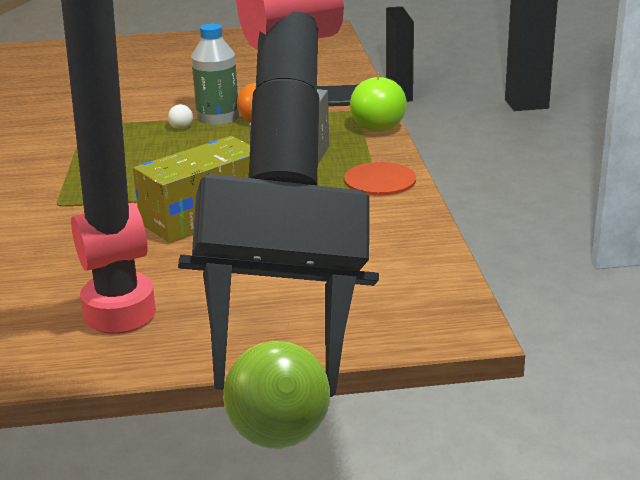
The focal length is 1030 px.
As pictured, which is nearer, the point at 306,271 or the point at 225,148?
the point at 306,271

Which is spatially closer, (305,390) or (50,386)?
(305,390)

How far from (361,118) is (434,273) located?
379 mm

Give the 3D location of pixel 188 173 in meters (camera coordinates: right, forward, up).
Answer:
(-0.147, 1.153, 0.074)

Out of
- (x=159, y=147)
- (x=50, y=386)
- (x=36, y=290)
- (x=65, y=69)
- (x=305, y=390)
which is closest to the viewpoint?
(x=305, y=390)

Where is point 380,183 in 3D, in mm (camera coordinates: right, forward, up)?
(75, 1276, 70)

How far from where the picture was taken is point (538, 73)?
3.549 metres

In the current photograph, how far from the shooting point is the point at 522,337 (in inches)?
93.38

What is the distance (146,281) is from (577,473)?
3.988 feet

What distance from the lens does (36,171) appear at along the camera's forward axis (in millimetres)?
1354

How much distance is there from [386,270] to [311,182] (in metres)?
0.440

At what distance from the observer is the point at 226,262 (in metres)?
0.648

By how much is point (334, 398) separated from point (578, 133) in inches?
64.16

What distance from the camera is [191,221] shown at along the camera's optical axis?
1.172 metres

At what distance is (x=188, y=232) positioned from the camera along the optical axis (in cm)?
117.5

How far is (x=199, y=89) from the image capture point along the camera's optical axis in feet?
4.783

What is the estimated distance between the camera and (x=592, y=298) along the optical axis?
8.239 ft
